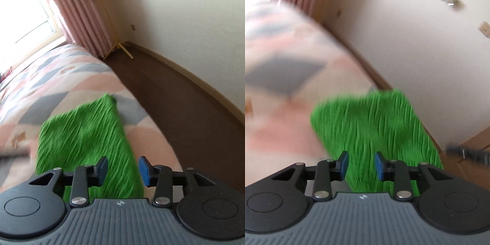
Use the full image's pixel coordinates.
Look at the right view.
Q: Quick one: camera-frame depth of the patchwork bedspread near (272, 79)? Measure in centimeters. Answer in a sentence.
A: The patchwork bedspread near (272, 79) has a depth from the camera of 26.7 cm.
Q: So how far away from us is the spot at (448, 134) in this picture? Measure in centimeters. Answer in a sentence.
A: Seen from the camera, the spot at (448, 134) lies at a depth of 107.2 cm.
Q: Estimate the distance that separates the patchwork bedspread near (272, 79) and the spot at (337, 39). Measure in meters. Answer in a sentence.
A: distance from the patchwork bedspread near (272, 79) to the spot at (337, 39) is roughly 1.615 m
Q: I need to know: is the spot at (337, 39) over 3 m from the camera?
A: No
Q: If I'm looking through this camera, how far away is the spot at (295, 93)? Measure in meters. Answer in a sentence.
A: In this image, the depth of the spot at (295, 93) is roughly 0.289 m.
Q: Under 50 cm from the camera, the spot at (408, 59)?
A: No
